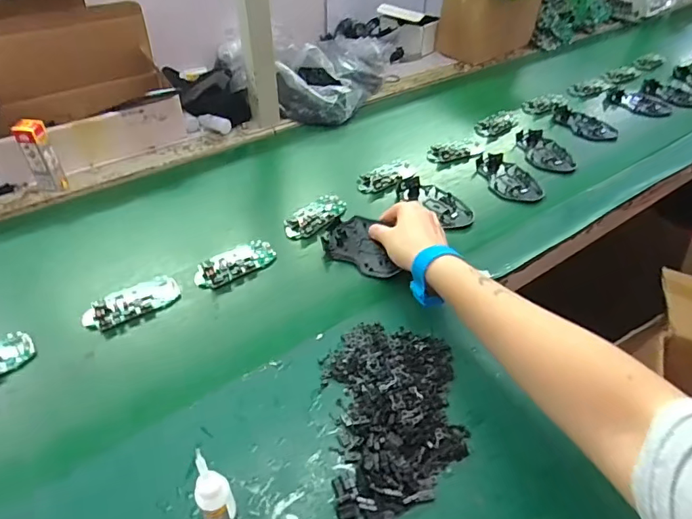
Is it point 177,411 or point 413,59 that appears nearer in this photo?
point 177,411

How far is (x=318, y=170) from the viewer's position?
90.5 cm

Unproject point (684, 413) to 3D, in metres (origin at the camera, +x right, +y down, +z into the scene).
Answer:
(0.207, 0.094, 0.287)

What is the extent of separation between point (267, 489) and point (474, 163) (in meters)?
0.568

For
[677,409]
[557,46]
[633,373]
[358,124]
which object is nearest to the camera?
[677,409]

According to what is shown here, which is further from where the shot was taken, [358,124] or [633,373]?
[358,124]

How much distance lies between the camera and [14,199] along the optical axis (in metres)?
0.655

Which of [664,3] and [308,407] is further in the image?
[664,3]

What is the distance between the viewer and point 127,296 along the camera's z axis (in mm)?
525

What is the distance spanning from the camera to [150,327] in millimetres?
502

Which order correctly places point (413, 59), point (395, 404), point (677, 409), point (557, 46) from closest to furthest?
point (677, 409), point (395, 404), point (413, 59), point (557, 46)

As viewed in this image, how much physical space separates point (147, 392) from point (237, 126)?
0.512 metres

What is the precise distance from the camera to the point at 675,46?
1587 mm

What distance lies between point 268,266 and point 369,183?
0.678ft

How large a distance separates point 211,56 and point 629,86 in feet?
2.838

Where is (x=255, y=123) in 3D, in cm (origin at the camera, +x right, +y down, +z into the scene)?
(-15.6, -23.5, 80.8)

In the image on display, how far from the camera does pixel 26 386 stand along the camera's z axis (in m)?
0.443

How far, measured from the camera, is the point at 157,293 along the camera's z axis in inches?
21.01

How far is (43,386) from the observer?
17.37 inches

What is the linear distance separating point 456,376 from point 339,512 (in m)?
0.171

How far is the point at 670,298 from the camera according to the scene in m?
0.747

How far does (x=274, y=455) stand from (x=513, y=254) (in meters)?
0.372

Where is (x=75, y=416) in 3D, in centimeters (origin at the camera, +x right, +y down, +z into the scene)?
(-24.1, 14.0, 41.9)
